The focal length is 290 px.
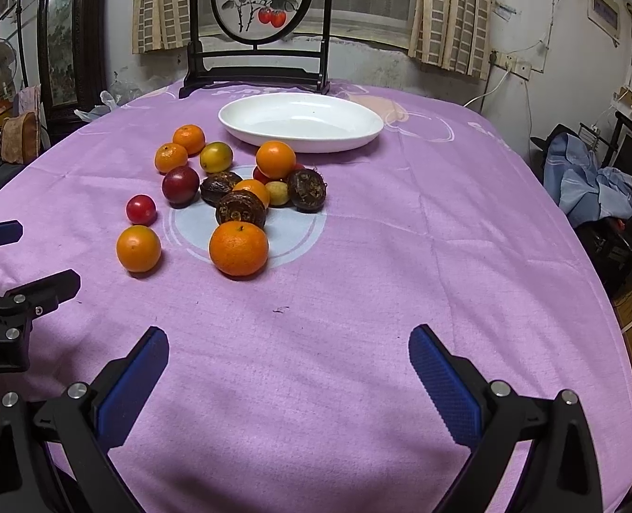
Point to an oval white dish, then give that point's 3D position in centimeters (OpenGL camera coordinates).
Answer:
(301, 121), at (-2.1, 22.9, -45.4)

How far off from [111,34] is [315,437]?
196.3cm

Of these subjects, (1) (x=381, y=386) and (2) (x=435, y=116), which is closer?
(1) (x=381, y=386)

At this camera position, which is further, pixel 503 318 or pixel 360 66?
pixel 360 66

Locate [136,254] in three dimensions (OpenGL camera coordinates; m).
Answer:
(-0.132, 0.000, -0.185)

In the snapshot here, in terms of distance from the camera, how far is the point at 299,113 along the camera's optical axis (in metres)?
0.48

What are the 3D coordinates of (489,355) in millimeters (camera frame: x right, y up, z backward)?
(128, -72, -174)

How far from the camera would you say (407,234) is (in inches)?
10.40

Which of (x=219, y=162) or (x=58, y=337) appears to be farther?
(x=219, y=162)

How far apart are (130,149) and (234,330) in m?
0.36

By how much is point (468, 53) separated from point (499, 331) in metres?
1.11

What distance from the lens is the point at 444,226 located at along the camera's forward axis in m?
0.28

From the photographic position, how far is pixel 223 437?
0.13 metres

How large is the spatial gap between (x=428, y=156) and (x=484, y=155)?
0.14m

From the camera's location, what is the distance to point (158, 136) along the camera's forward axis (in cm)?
39.2

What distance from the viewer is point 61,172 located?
0.30 metres

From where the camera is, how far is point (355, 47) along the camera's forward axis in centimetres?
99.2

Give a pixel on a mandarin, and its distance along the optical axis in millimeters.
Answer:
(239, 248), 195 millimeters

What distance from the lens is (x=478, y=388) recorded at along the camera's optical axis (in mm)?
69

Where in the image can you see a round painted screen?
(261, 1)
